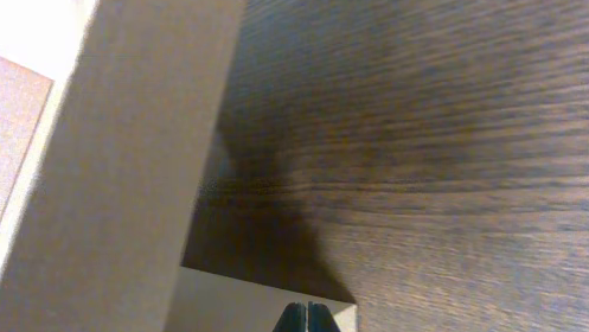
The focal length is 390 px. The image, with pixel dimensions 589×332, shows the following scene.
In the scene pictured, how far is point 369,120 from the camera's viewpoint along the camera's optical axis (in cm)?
16.2

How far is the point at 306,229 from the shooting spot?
187 mm

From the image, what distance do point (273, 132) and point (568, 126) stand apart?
0.13 metres

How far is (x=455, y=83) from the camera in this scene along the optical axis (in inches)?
5.40

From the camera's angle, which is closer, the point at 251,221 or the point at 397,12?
the point at 397,12

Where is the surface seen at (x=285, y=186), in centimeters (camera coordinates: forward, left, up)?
(19.5, 0.5, -1.1)

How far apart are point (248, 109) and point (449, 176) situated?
0.12 m

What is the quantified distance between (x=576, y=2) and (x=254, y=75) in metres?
0.14

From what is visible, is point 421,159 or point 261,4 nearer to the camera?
point 421,159

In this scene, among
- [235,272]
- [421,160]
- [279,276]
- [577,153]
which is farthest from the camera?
[235,272]

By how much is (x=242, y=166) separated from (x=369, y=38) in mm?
98

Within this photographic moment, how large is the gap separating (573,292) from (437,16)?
104 millimetres

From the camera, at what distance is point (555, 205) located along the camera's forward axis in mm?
117

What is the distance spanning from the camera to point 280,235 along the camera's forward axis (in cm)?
19.8

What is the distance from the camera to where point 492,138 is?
129 millimetres

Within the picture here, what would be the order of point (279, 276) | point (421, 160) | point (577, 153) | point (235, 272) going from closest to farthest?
point (577, 153), point (421, 160), point (279, 276), point (235, 272)

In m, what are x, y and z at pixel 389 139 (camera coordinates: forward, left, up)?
(0.156, -0.039, 0.011)

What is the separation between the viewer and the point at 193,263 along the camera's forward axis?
25.2cm

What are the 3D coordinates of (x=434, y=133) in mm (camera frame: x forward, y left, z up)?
(143, -53, 12)

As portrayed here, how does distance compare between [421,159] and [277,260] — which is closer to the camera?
[421,159]

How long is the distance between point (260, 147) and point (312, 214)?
4.8cm

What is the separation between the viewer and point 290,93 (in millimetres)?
191

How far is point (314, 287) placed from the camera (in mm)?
184
